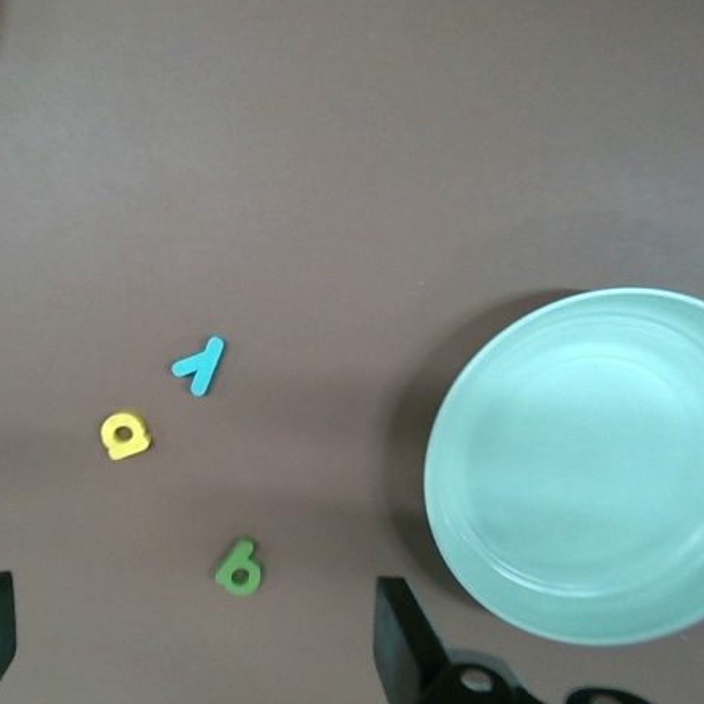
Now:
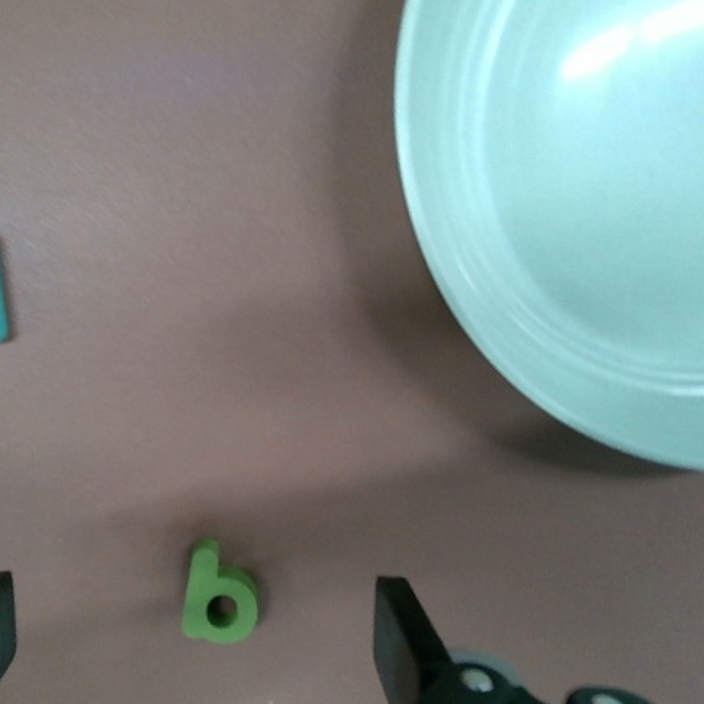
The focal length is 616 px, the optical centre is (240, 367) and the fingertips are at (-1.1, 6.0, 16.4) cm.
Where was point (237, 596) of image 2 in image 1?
[251, 572]
